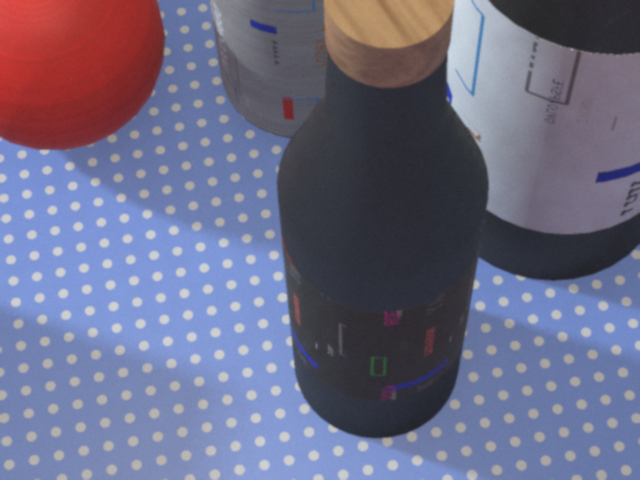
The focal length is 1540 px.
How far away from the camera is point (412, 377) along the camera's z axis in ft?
1.62

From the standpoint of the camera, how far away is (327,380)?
50.7 centimetres

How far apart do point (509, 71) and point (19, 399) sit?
0.720 feet

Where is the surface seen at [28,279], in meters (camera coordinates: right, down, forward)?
(-0.109, 0.015, 0.575)

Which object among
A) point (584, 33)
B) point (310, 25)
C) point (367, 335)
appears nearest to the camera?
point (584, 33)

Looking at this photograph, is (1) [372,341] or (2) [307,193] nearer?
(2) [307,193]

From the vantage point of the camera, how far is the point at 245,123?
0.60m

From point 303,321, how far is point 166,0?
202 mm

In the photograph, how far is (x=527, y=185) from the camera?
20.03 inches

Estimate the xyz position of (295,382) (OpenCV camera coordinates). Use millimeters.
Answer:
(-9, 51, 555)

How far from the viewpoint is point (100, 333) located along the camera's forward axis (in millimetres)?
565

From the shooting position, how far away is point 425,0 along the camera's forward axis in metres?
0.35

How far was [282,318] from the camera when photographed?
0.57 metres

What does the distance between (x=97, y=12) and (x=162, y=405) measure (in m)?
0.14

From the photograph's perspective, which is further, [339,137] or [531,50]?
[531,50]

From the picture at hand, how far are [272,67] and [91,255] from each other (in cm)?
10.1

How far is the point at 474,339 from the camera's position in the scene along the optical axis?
22.08 inches
